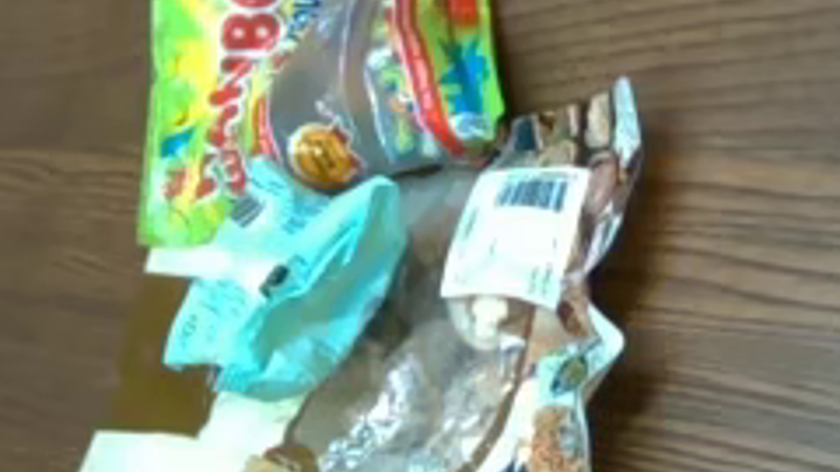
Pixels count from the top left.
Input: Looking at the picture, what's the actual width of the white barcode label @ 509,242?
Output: Approx. 3.8 cm
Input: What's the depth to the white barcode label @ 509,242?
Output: Approx. 35.2 cm
